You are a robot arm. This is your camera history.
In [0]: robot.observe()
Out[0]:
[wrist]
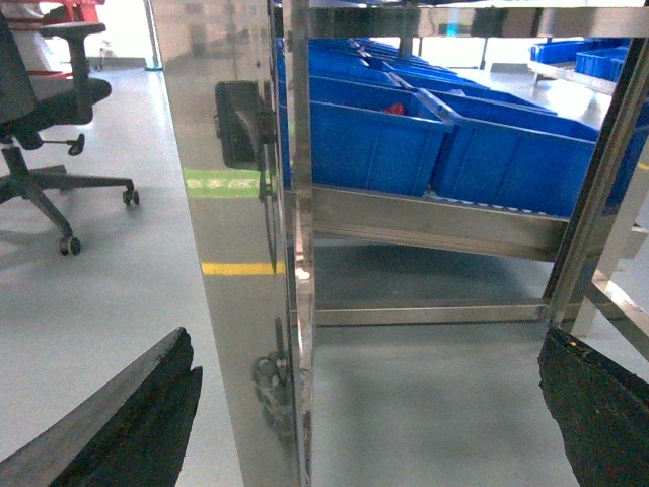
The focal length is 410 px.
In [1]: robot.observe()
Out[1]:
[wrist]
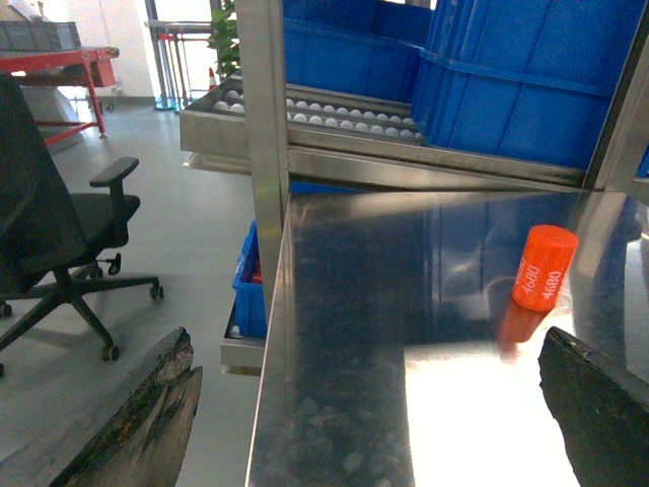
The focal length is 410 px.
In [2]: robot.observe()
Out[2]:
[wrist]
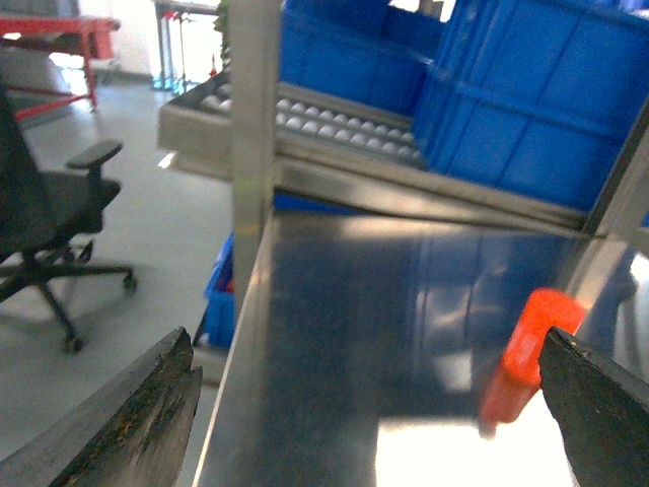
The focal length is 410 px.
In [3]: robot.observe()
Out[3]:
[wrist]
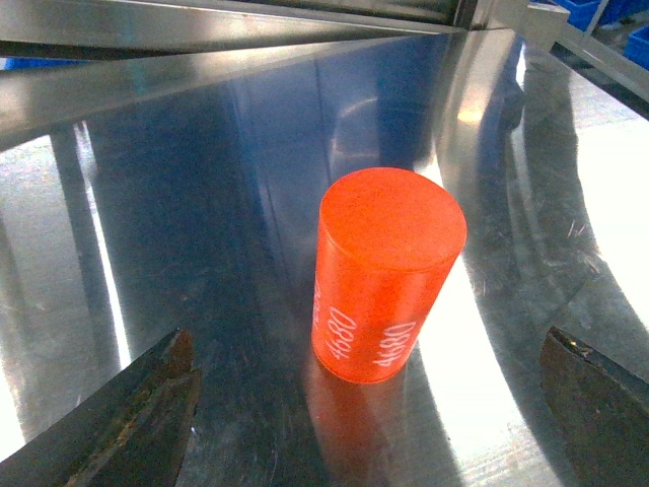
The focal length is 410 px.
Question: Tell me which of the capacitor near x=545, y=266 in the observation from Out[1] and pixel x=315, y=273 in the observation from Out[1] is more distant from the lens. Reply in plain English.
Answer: Pixel x=315, y=273 in the observation from Out[1] sits farther back.

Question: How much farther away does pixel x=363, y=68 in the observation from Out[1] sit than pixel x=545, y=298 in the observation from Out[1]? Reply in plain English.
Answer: 28.7 inches behind.

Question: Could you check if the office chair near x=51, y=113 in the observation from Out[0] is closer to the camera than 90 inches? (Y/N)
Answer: Y

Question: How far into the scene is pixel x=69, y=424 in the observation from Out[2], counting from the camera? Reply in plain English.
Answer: That's 2.6 inches.

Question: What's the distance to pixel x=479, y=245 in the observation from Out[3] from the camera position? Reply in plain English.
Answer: It's 10.0 inches away.

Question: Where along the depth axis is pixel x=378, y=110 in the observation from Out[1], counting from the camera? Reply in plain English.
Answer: 44.8 inches from the camera.

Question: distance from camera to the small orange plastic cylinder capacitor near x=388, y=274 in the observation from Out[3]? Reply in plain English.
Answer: Close to 4.8 inches.

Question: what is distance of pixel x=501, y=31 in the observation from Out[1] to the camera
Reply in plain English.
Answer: It's roughly 27.7 inches from the lens.

